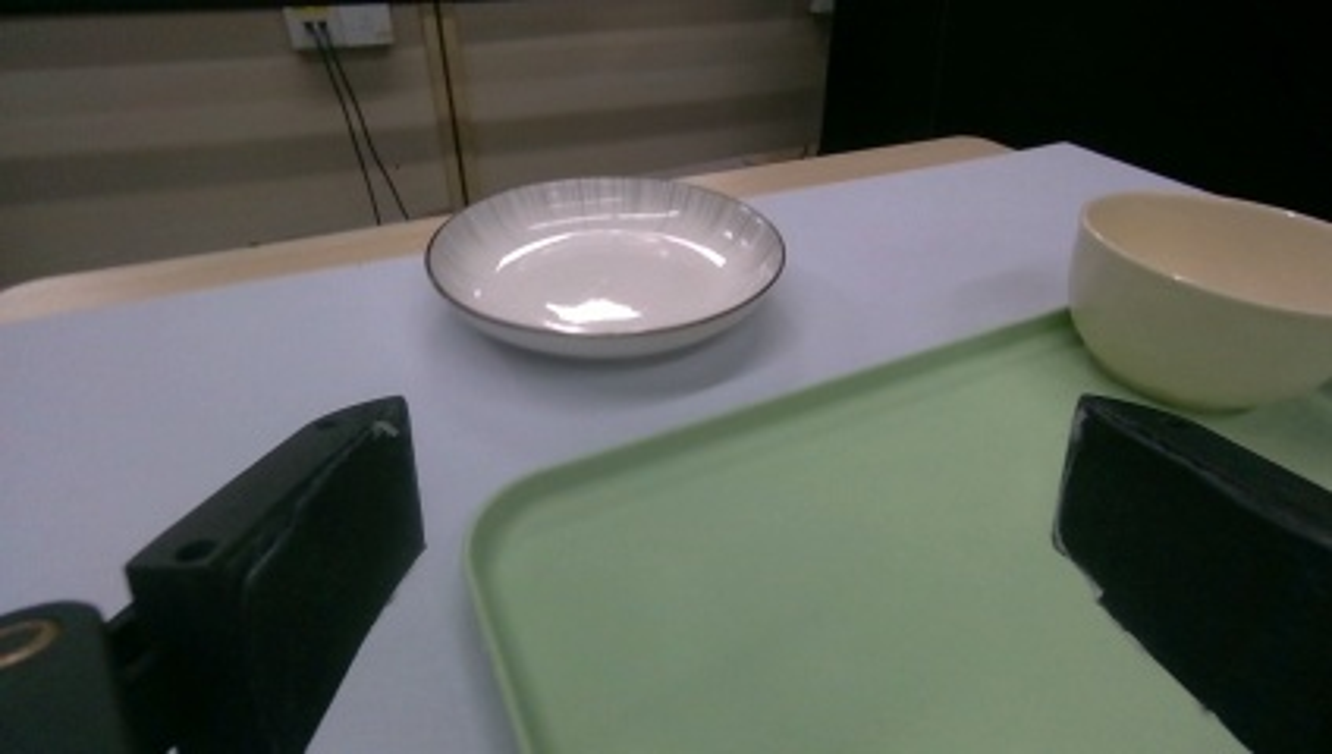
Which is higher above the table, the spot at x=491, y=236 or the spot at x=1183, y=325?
Of the spot at x=491, y=236 and the spot at x=1183, y=325, the spot at x=1183, y=325 is higher.
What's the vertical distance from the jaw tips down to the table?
The fingertips are 114 millimetres off the table.
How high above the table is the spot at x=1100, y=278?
Measured up from the table, the spot at x=1100, y=278 is at 53 millimetres.
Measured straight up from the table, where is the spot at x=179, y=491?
Measured up from the table, the spot at x=179, y=491 is at 0 millimetres.
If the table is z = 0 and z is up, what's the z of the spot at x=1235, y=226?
The spot at x=1235, y=226 is 57 millimetres above the table.
